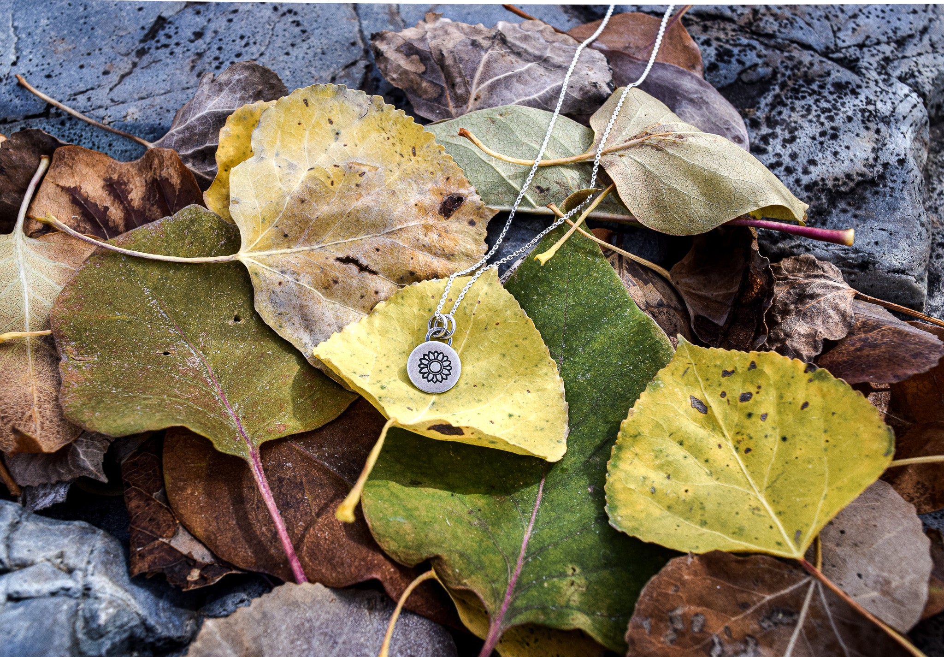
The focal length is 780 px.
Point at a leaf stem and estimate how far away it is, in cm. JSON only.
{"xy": [559, 160], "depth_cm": 19.1}
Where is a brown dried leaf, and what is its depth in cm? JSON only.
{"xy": [299, 503], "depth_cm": 15.9}
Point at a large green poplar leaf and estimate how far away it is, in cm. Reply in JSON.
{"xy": [527, 490], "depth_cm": 15.6}
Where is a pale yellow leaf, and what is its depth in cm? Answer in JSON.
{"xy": [484, 384], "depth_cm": 16.1}
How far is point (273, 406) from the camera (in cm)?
16.4
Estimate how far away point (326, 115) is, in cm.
17.4
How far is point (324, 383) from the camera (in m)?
0.17
